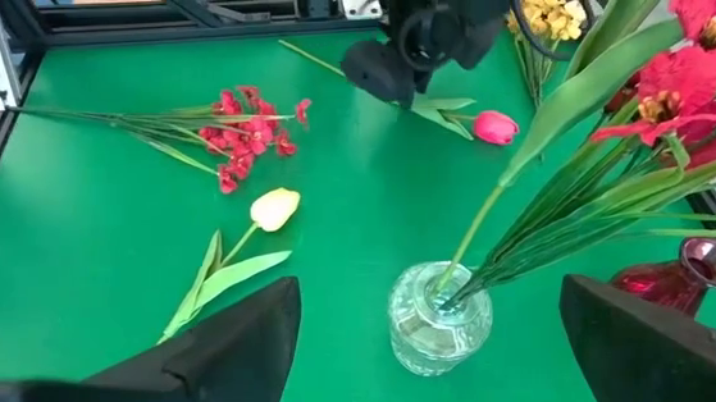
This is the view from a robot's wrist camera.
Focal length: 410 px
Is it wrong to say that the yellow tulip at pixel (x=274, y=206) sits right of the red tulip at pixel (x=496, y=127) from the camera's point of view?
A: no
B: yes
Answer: B
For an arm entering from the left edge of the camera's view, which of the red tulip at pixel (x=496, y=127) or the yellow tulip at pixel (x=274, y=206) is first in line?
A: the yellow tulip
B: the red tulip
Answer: A
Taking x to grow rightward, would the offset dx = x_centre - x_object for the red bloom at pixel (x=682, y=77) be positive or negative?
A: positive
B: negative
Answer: B
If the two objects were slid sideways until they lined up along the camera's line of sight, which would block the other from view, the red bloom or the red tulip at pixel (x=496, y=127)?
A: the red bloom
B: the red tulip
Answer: A
